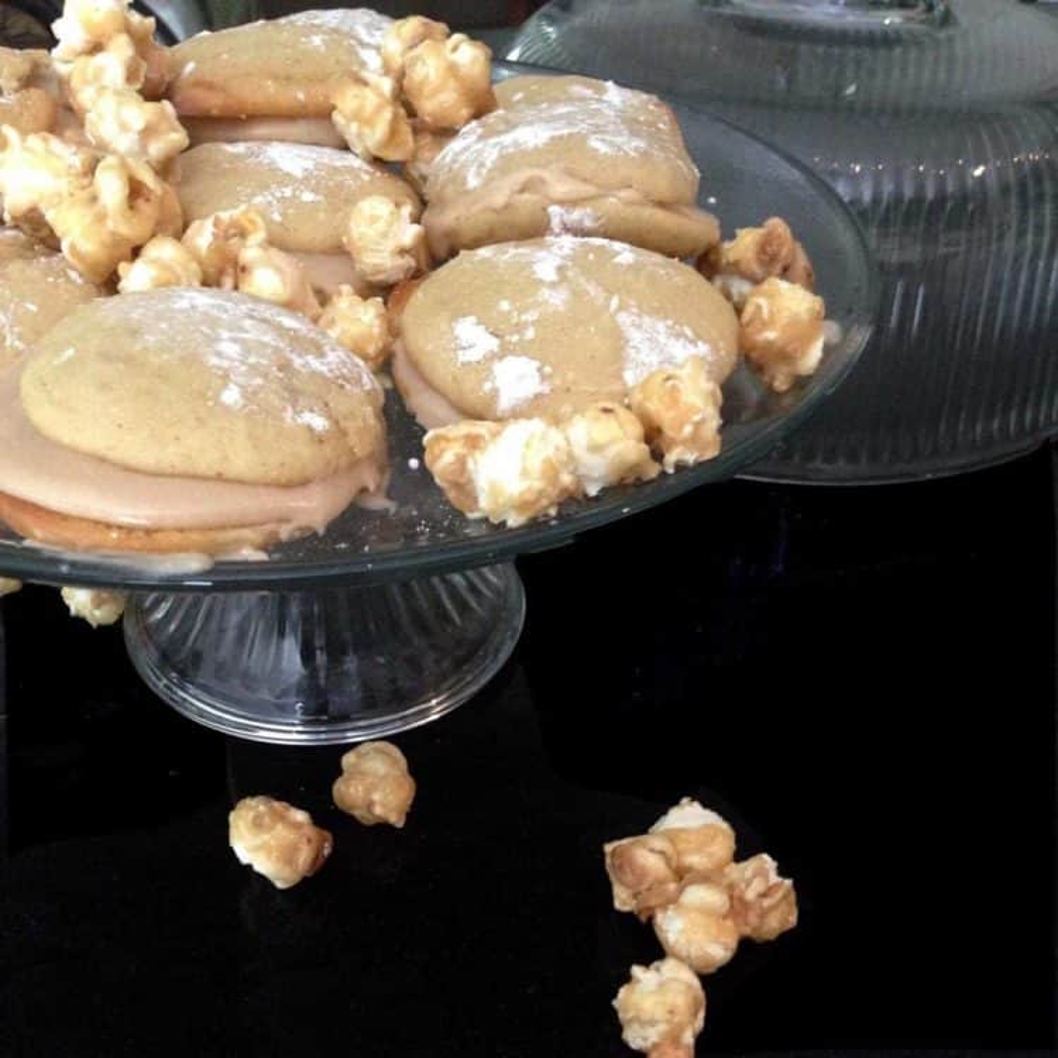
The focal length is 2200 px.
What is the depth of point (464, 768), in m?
0.544
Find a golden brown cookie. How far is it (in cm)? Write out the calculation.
Position in the image: (552, 329)
Edges: (397, 349), (730, 306)
Size in the image = sqrt((730 - 397)^2 + (349 - 306)^2) = 336 px
Actual size ≈ 7.3 cm
Depth = focal length * actual size / size in the image = 2200 * 7.3 / 336 = 47.8 cm
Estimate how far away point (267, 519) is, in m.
0.441
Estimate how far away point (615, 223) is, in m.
0.505
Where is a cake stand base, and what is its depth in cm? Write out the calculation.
Position in the image: (326, 653)
Edges: (137, 667), (515, 639)
Size in the image = sqrt((515 - 137)^2 + (667 - 639)^2) = 379 px
Actual size ≈ 9.8 cm
Depth = focal length * actual size / size in the image = 2200 * 9.8 / 379 = 56.9 cm
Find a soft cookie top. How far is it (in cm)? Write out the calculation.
Position in the image: (202, 390)
Edges: (24, 367), (380, 412)
Size in the image = sqrt((380 - 24)^2 + (412 - 367)^2) = 359 px
Actual size ≈ 7.3 cm
Depth = focal length * actual size / size in the image = 2200 * 7.3 / 359 = 44.7 cm
